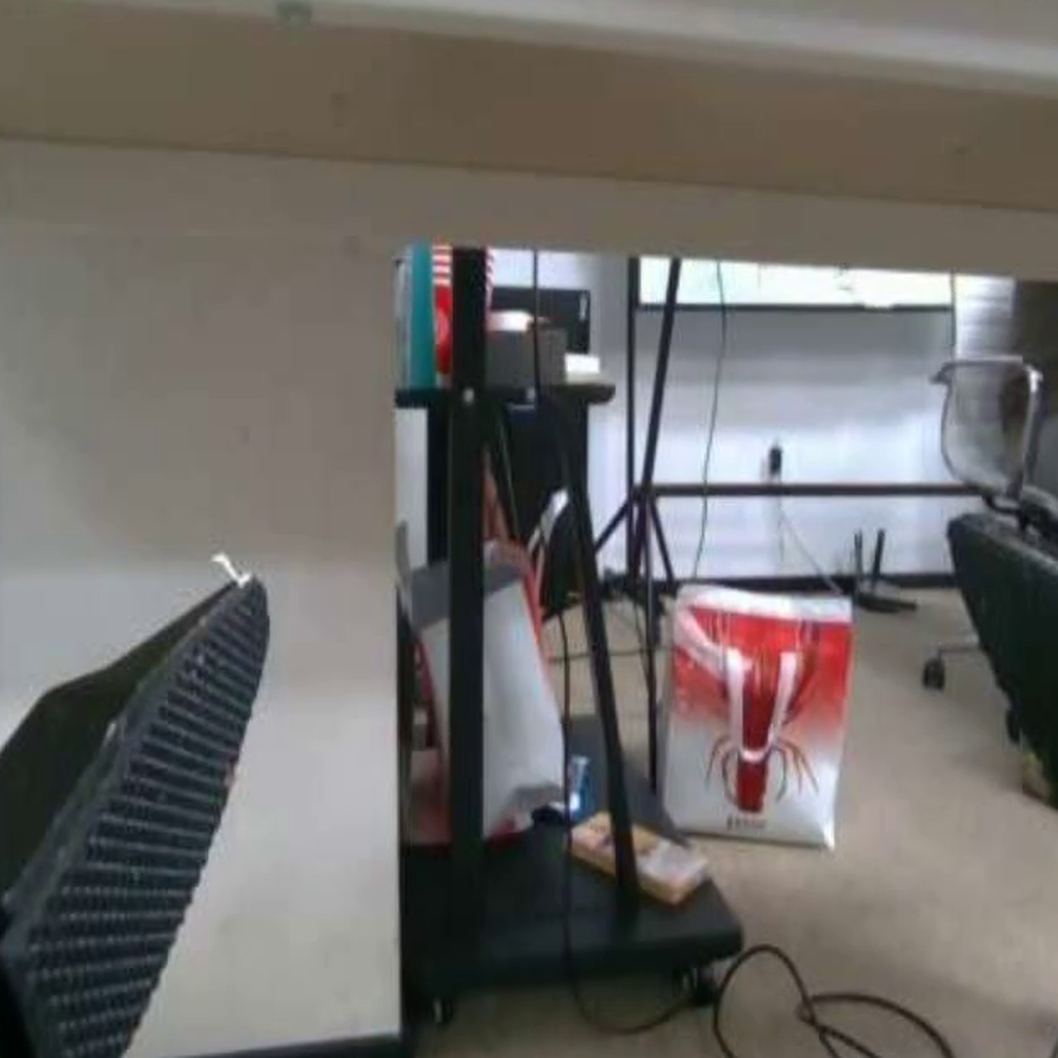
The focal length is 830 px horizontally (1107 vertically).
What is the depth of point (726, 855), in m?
1.341
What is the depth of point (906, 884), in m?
1.275
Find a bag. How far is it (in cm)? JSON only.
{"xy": [757, 660], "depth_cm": 134.3}
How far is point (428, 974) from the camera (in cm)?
92.3
